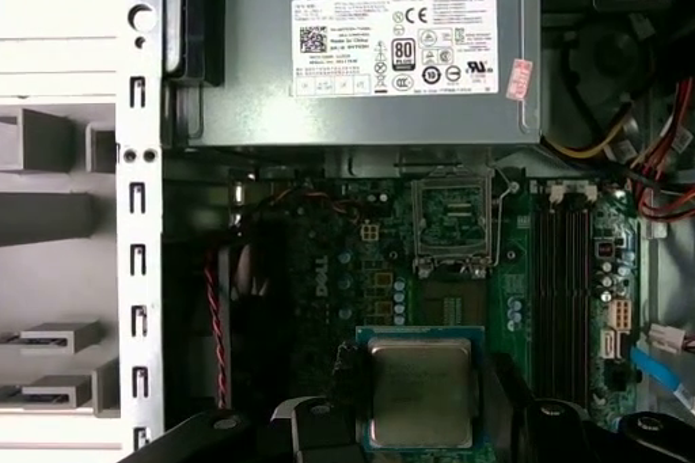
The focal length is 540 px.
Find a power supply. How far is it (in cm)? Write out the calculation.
Pixel: (368, 88)
Opposite edges: (225, 39), (539, 37)
Size in the image = √((539 − 225)² + (39 − 37)²) = 314 px
Physical size ≈ 11.9 cm
Distance from the camera = focal length × physical size / size in the image = 540 × 11.9 / 314 = 20.5 cm
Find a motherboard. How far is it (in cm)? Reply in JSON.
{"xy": [382, 287], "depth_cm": 34.5}
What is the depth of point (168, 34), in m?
0.192
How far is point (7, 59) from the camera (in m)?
0.371
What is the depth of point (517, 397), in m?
0.123
